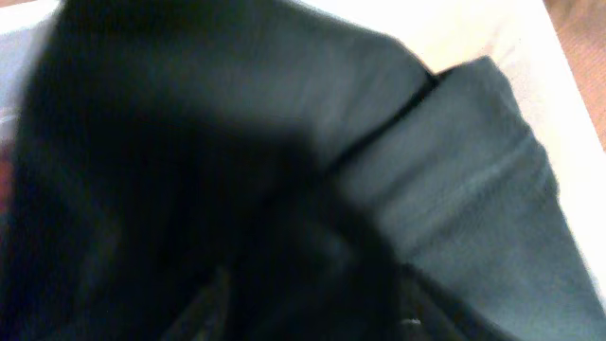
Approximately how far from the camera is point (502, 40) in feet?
0.977

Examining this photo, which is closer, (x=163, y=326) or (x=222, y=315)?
(x=163, y=326)

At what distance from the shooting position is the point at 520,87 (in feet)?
0.978

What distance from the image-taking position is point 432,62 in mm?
276

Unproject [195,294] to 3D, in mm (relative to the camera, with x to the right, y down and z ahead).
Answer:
(-26, 29, 73)

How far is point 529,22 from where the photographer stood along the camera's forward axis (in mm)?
309

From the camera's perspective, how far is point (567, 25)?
32.5cm

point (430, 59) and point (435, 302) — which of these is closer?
point (435, 302)

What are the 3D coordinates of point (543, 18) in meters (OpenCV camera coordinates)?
(0.248, -0.158, 0.315)

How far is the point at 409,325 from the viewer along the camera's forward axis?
83 millimetres

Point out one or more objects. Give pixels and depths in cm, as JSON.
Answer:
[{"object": "container wall", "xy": [463, 38], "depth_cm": 28.6}]

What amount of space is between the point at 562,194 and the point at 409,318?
1.043ft

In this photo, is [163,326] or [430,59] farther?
[430,59]

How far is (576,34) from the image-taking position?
32.7cm

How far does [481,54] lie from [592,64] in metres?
0.149

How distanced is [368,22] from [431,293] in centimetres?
24.7

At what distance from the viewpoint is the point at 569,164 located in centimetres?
30.9

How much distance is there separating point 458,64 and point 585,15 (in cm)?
18.8
